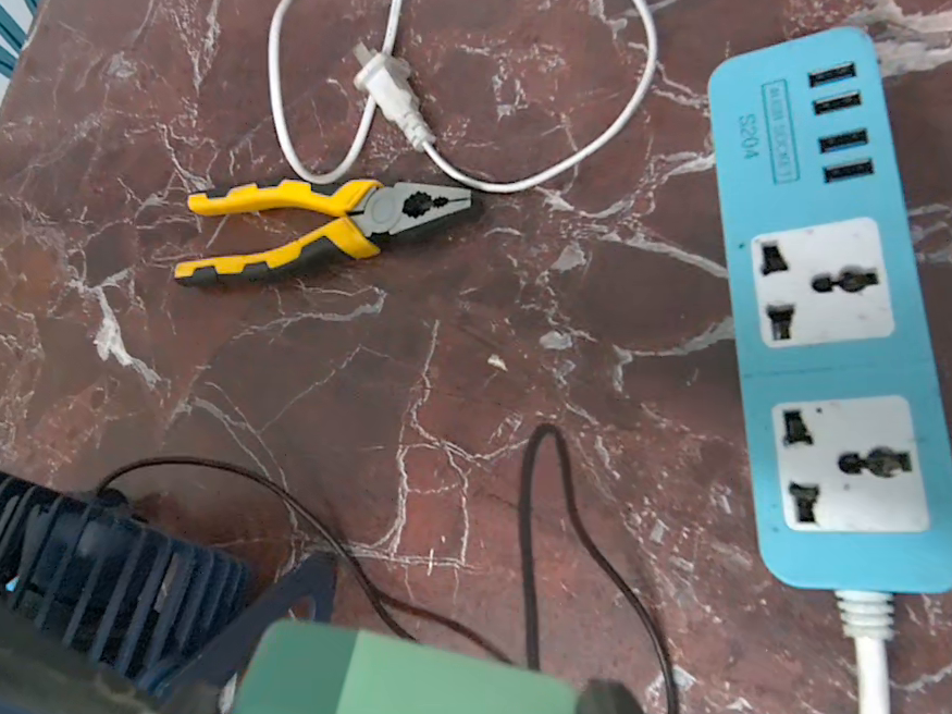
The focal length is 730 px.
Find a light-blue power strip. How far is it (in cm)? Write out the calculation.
Pixel: (862, 522)
Endpoints: (789, 41), (870, 588)
Apparent size = sqrt((870 - 789)**2 + (588 - 41)**2) = 553 px
Physical size ~ 15.8 cm
Distance = focal length * physical size / apparent size = 730 * 15.8 / 553 = 20.9 cm
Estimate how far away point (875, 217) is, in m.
0.217
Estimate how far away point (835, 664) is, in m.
0.220
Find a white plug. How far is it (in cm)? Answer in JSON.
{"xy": [383, 74], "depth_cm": 34.7}
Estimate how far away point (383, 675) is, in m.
0.094
